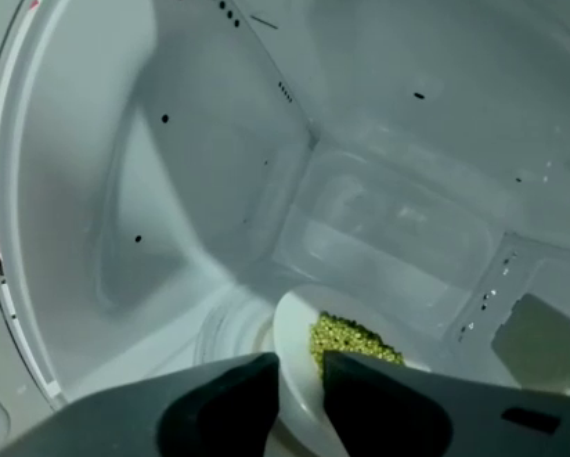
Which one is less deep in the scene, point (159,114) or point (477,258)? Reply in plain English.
Point (159,114) is closer.
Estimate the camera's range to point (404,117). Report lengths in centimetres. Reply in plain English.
Depth: 13.0 cm.
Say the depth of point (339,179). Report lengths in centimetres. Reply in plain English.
23.9 cm, roughly.
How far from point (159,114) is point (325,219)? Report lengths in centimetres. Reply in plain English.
20.6 cm or so.
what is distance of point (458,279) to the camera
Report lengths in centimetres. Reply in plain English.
The depth is 21.4 cm.
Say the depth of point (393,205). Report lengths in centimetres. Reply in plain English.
It's about 22.9 cm away.
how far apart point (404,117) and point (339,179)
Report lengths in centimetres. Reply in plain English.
roughly 11.4 cm
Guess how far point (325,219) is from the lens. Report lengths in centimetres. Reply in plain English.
Point (325,219) sits about 25.3 cm away.
